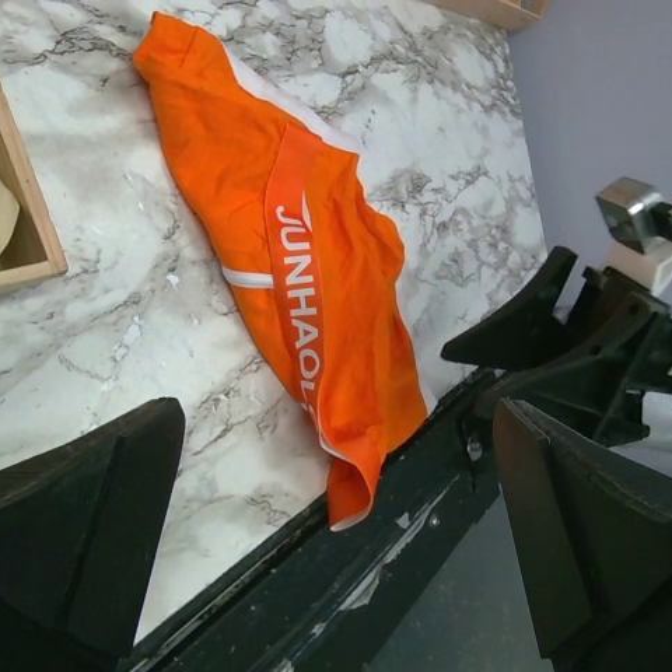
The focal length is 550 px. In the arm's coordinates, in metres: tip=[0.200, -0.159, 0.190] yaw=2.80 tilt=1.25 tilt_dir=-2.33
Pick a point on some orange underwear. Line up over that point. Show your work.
Orange underwear: pixel (315, 266)
Spot straight below the gripper: (56, 422)
Gap right in the image ≈ 0.129 m
Gap up in the image ≈ 0.100 m
Image right, in the arm's axes = (cos(yaw), sin(yaw)) = (cos(2.80), sin(2.80)) = (-0.942, 0.335)
Image up, in the arm's axes = (-sin(yaw), cos(yaw)) = (-0.335, -0.942)
Move = gap right · image right + gap up · image up = 0.129 · (-0.942, 0.335) + 0.100 · (-0.335, -0.942) = (-0.155, -0.051) m
Goal = tip + move = (0.200, -0.159) + (-0.155, -0.051) = (0.045, -0.210) m
Distance to move = √((-0.155)² + (-0.051)²) = 0.163 m
Lined up already (within 0.02 m)? 0.163 ≥ 0.02, so no
